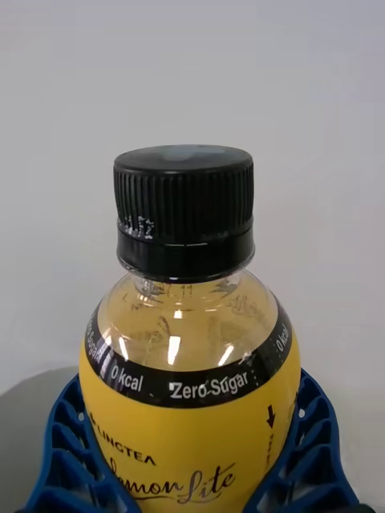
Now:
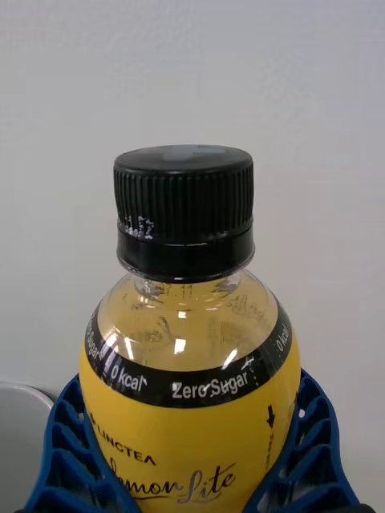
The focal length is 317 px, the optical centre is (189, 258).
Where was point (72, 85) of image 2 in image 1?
[125, 147]
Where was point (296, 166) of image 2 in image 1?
[274, 189]
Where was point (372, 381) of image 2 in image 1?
[347, 335]
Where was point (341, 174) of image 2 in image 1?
[304, 192]
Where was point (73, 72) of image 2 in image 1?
[125, 140]
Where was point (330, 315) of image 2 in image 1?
[310, 288]
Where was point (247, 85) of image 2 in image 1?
[238, 141]
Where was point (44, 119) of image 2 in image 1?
[106, 169]
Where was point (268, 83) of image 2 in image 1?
[251, 139]
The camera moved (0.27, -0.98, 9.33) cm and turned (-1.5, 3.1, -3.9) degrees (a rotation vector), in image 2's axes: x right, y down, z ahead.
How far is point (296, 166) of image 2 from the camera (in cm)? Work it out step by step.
In image 1: (274, 189)
Lens distortion: small
With the camera's turn undone = (274, 189) rotated by (1.5, -3.1, 3.9) degrees = (261, 187)
Disparity in x = 261 - 296 = -35 px
Pixels from centre = 261 - 189 = 72 px
Depth = (focal length · move right - pixels from centre · move ahead) / disparity = (317 · 0.27 - 72 · 9.33) / (-35) = (85.59 - 671.76) / (-35) = -586.17 / (-35) = 16.7 cm
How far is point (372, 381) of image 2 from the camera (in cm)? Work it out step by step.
In image 1: (347, 335)
Lens distortion: small
With the camera's turn undone = (347, 335) rotated by (1.5, -3.1, 3.9) degrees = (320, 334)
Disparity in x = 320 - 372 = -52 px
Pixels from centre = 320 - 189 = 131 px
Depth = (focal length · move right - pixels from centre · move ahead) / disparity = (317 · 0.27 - 131 · 9.33) / (-52) = (85.59 - 1222.23) / (-52) = -1136.64 / (-52) = 21.9 cm
